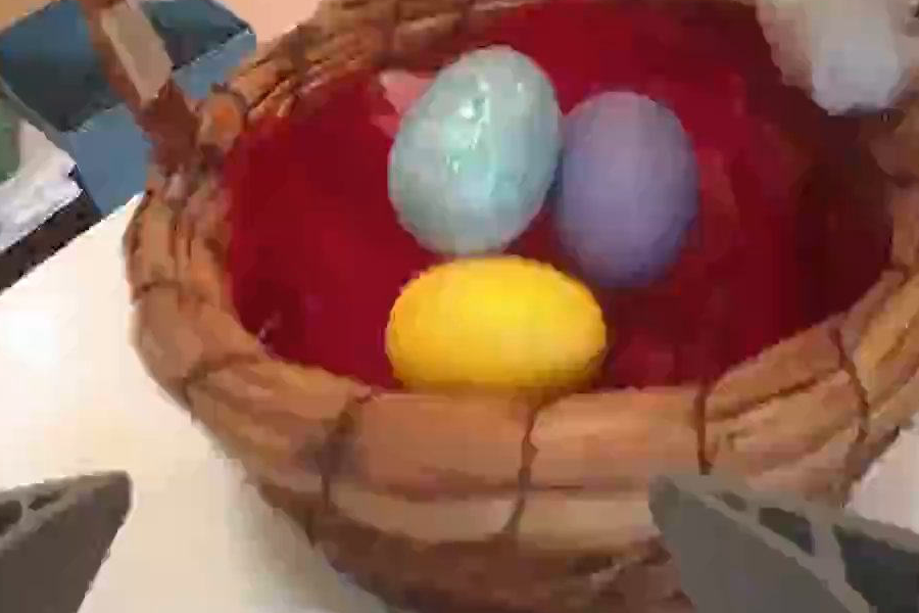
Operator: How far do you reckon the yellow egg seen at [494, 325] is from the teal egg seen at [475, 149]? (in metres)
Robot: 0.042
Operator: Tell me how wide the purple egg seen at [626, 184] is. (in metres)
Robot: 0.037
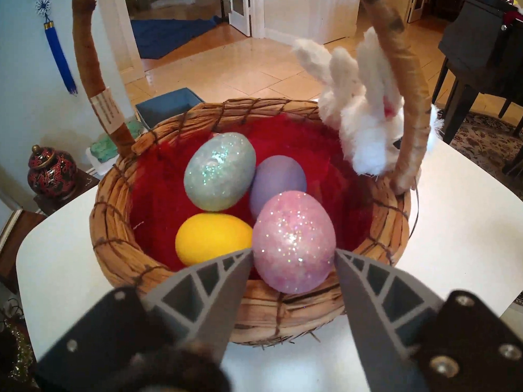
Operator: How far do you reckon the brown wicker basket seen at [115, 214] is from the pink glitter egg seen at [293, 243]? (in metres)
Robot: 0.129
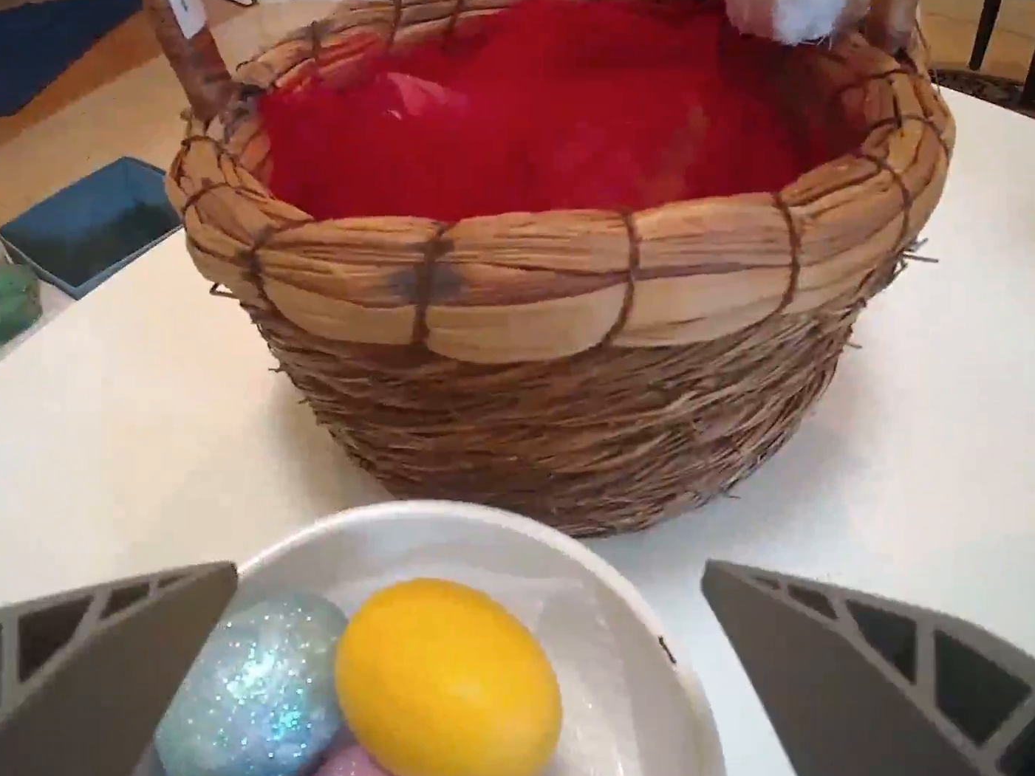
Operator: How far do you reckon the blue glitter egg seen at [253, 697] is from the yellow egg seen at [446, 687]? (in metres)
Robot: 0.049
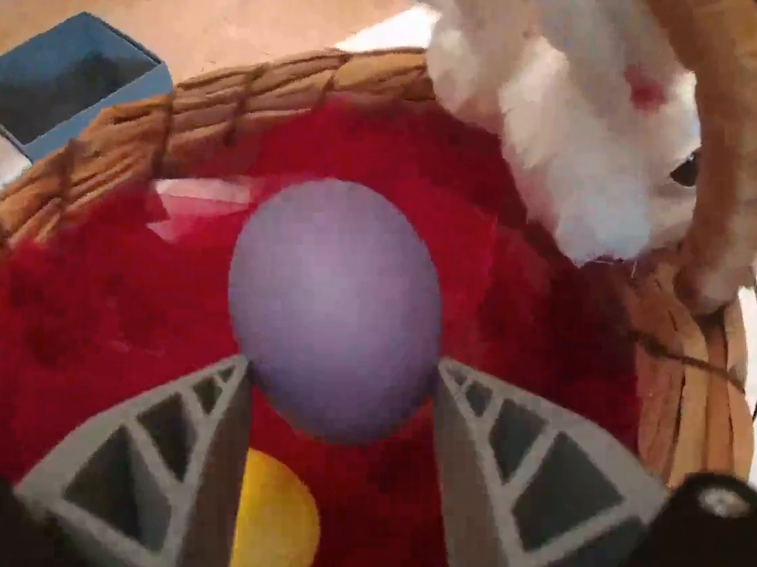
Operator: How far do you reckon the yellow egg seen at [271, 536] is from the plain purple easter egg seen at [336, 311]? (in metres)
Robot: 0.052
